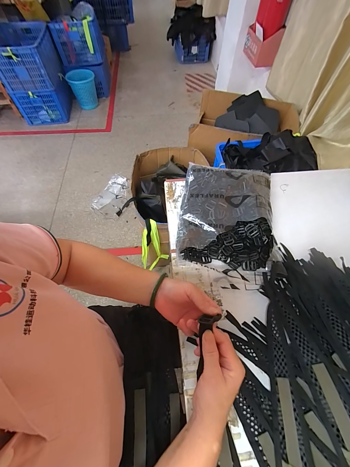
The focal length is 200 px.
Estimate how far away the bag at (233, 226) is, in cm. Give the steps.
Opposite edges: (225, 168), (225, 269)
Actual size: about 28.7 cm
Apparent size = 269 - 168 = 101 px
Depth = focal length * actual size / apparent size = 200 * 28.7 / 101 = 56.8 cm
